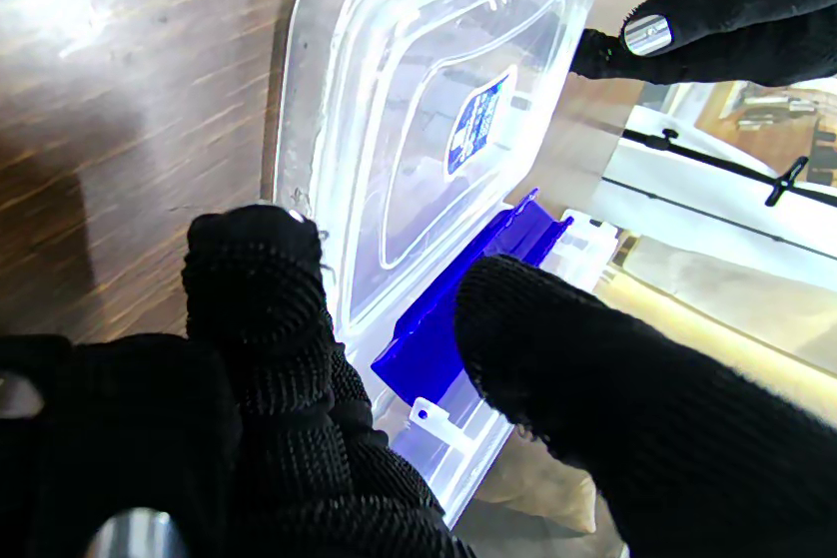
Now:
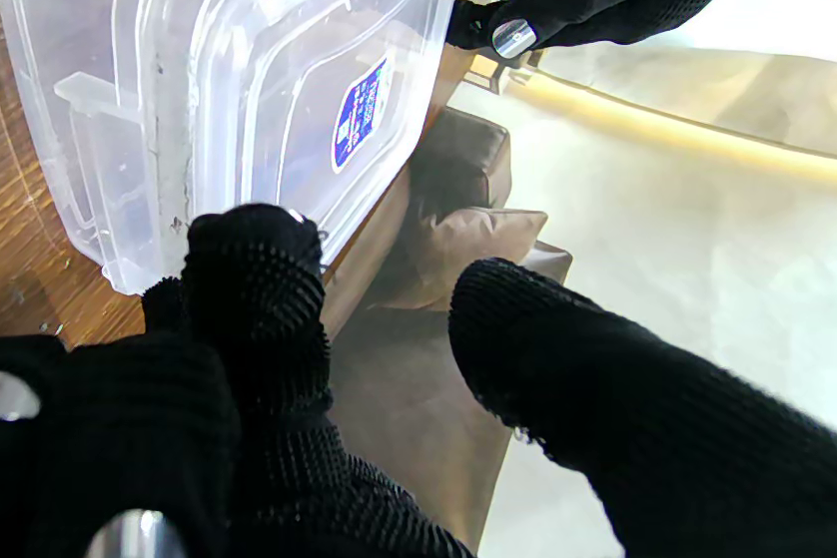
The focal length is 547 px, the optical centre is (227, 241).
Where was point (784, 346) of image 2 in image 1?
out of view
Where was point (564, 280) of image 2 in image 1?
hidden
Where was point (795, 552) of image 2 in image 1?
on the gripper
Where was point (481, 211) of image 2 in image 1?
hidden
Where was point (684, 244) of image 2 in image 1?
hidden
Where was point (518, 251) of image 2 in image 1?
hidden
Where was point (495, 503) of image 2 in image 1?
out of view
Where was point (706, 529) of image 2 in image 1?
on the gripper
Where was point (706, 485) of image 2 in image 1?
on the gripper
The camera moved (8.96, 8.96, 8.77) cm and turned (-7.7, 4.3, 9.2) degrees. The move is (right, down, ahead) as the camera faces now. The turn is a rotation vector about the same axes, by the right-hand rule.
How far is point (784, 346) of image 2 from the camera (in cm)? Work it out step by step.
Match in image 1: out of view, so can't triangulate
Depth by eye ≈ 51.1 cm
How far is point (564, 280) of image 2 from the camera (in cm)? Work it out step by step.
Match in image 1: hidden, so can't triangulate
Depth by eye ≈ 58.6 cm
